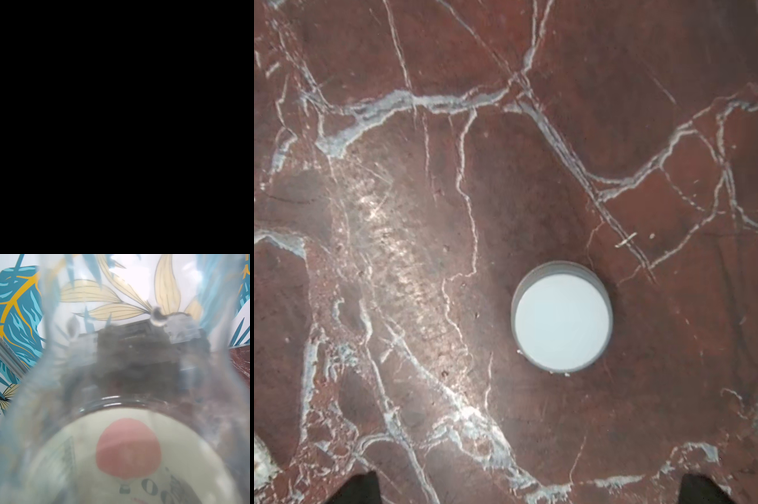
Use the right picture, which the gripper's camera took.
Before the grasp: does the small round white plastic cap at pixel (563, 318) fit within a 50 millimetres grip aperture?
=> Yes
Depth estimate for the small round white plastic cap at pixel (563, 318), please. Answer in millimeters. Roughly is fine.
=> The camera is separated from the small round white plastic cap at pixel (563, 318) by 150 millimetres.
